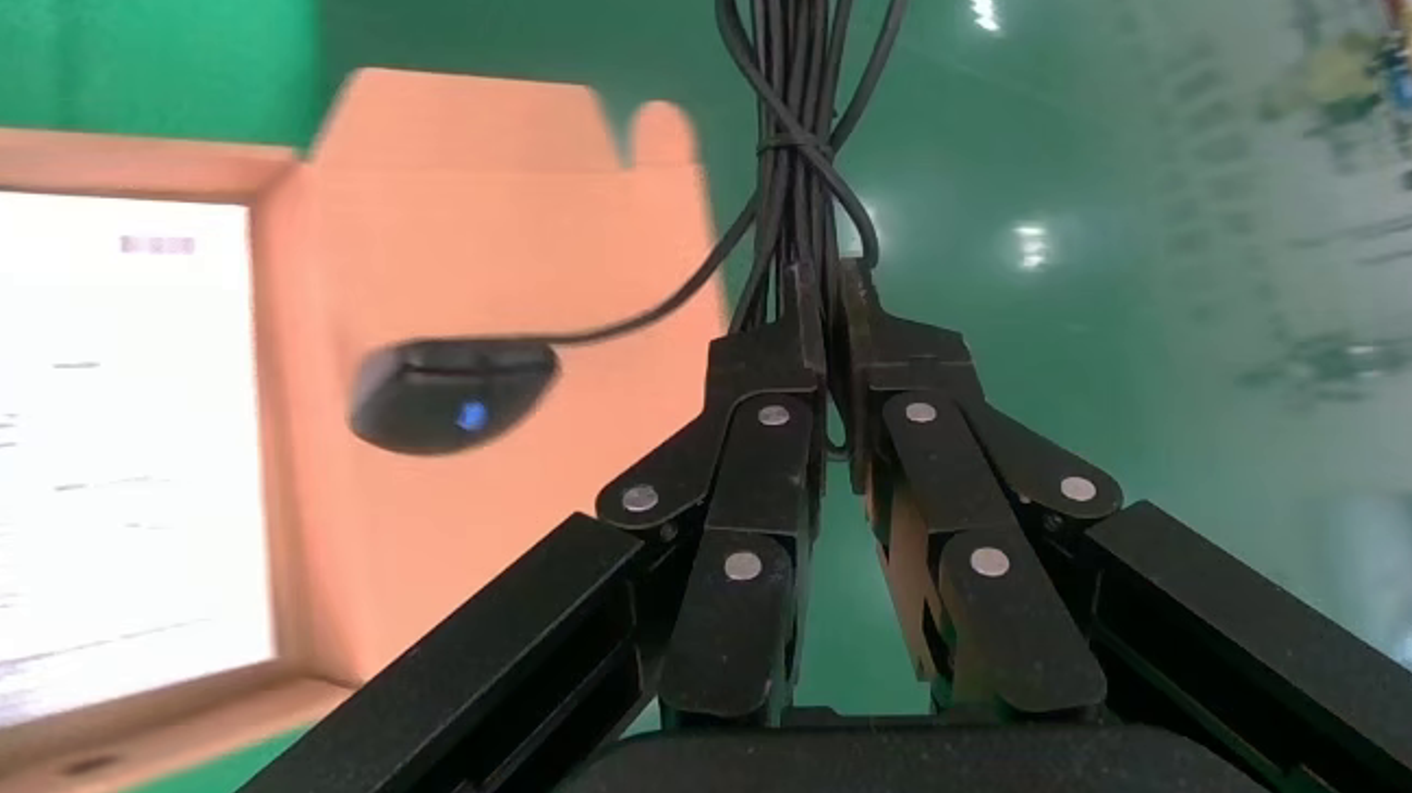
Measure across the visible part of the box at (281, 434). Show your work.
Actual size: about 24.8 cm
Edge pixels: (281, 149), (281, 733)
Size in pixels = 733 - 149 = 584 px
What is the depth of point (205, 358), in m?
0.43
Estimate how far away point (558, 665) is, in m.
0.09
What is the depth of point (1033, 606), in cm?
8.2
